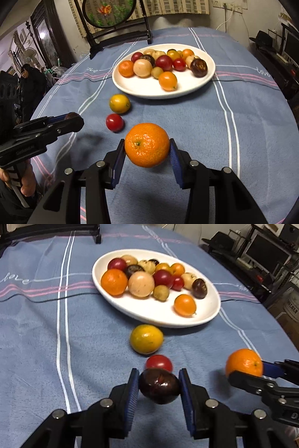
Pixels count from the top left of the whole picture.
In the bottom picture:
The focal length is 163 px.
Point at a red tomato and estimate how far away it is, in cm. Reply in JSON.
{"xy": [159, 362], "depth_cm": 18.0}
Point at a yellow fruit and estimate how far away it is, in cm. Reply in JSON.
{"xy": [146, 339], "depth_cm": 19.4}
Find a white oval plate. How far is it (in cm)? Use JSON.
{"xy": [158, 320], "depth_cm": 21.4}
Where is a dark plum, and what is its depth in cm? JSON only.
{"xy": [159, 387], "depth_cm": 10.2}
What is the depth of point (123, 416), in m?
0.071
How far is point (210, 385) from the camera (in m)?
0.205
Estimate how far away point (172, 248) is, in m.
0.503
